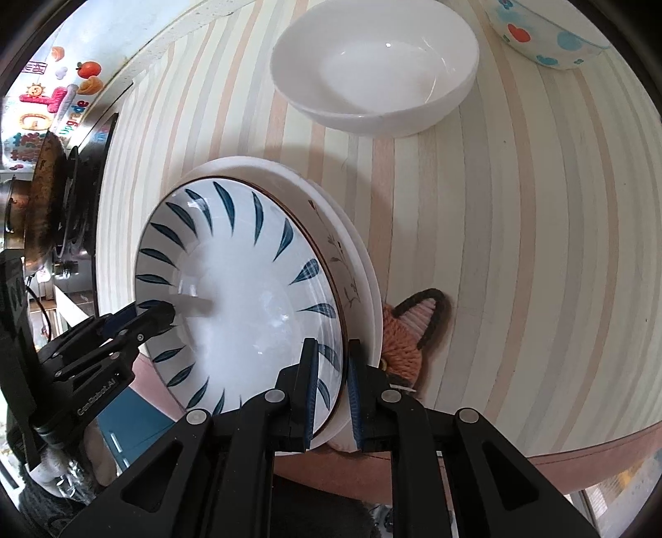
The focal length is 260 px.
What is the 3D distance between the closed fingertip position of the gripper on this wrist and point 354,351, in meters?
0.03

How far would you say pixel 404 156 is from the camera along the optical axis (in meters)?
0.14

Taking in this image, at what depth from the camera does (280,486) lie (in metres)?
0.21

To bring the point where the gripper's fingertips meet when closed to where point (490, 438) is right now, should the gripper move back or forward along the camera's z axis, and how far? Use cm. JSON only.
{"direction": "back", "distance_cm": 7.8}

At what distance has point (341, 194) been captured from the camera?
0.16 metres

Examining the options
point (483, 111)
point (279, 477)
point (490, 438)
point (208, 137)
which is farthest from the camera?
point (279, 477)

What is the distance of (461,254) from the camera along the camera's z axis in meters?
0.14

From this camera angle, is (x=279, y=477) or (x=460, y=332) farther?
(x=279, y=477)

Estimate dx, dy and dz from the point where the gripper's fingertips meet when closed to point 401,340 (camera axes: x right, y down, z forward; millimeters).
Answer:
(44, 2, 24)

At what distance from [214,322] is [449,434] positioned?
0.540 feet

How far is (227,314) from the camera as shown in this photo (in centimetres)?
16.6

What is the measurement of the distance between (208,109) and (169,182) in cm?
8.3

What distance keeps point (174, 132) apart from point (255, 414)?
0.28 m

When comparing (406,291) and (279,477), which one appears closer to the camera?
(406,291)

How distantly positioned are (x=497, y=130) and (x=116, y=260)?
0.44 meters

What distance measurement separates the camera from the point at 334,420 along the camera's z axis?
0.13m

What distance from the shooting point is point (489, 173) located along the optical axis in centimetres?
12.4

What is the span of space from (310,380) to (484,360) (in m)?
0.12

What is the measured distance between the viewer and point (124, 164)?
0.25 m

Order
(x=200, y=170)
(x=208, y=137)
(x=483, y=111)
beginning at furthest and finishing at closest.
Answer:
(x=208, y=137) > (x=200, y=170) > (x=483, y=111)

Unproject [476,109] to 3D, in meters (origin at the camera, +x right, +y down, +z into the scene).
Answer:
(0.096, -0.111, 0.119)

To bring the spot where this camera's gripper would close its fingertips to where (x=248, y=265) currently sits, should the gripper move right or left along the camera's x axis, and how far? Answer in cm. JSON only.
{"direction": "left", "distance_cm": 5.2}

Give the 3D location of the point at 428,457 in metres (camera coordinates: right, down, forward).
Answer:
(0.024, 0.044, 0.048)

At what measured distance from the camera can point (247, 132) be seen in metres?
0.17

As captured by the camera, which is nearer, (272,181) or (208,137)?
(272,181)

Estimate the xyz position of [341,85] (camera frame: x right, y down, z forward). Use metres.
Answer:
(0.008, -0.140, 0.146)

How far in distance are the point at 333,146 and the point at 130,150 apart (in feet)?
1.02
